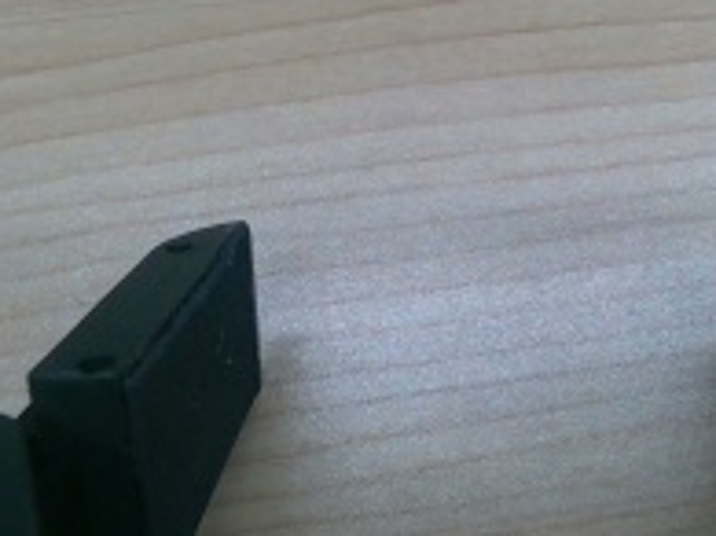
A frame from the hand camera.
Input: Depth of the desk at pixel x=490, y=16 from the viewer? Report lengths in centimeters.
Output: The depth is 13.8 cm.
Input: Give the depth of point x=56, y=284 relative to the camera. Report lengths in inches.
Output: Close to 4.8 in.
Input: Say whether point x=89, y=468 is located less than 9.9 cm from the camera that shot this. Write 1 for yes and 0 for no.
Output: 1
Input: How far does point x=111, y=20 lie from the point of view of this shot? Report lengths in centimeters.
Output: Point x=111, y=20 sits about 14.3 cm away.
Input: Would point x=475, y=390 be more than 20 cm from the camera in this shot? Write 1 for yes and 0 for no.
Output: 0
